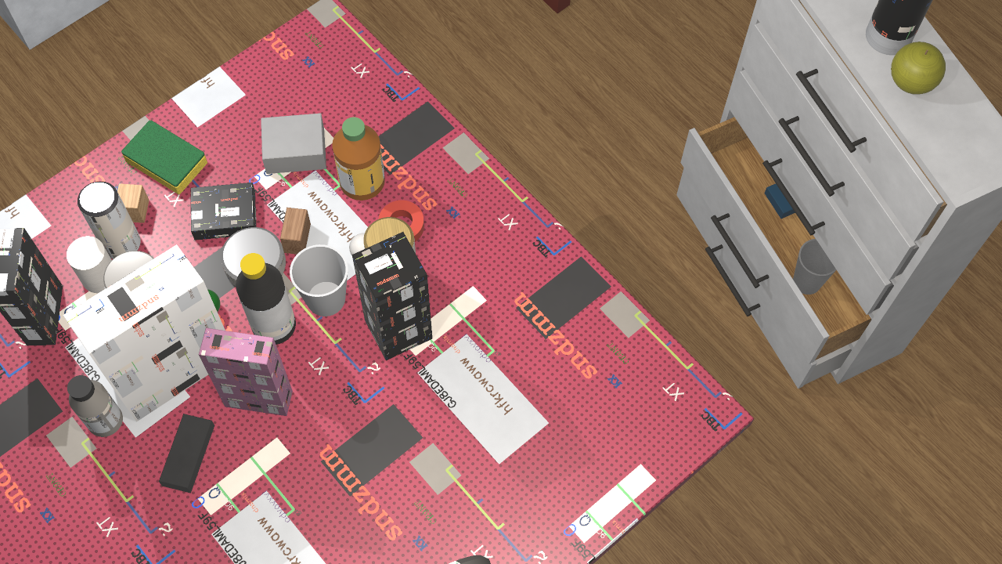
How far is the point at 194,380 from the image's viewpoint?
5.767 ft

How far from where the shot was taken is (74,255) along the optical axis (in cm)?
176.4

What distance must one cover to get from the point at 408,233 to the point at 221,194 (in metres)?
0.305

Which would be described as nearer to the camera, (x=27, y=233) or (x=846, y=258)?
(x=27, y=233)

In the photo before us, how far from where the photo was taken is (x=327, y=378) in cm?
177.2

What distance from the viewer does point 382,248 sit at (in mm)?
1631

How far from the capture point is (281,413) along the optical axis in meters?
1.740

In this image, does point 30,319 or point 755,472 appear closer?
point 30,319

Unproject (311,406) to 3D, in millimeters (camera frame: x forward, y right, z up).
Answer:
(1755, -250, -164)

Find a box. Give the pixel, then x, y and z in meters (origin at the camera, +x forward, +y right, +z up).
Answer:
[293, 143], at (1.879, -0.294, 0.195)

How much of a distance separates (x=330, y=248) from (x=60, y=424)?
42.1 centimetres

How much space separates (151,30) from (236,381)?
1.658 meters

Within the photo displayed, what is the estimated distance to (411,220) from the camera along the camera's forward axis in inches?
73.84

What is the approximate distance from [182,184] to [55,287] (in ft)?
0.744

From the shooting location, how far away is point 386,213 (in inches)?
73.20

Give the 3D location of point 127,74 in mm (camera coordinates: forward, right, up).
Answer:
(3025, -851, 473)

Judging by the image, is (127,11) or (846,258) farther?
(127,11)

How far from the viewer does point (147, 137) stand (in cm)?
189.6
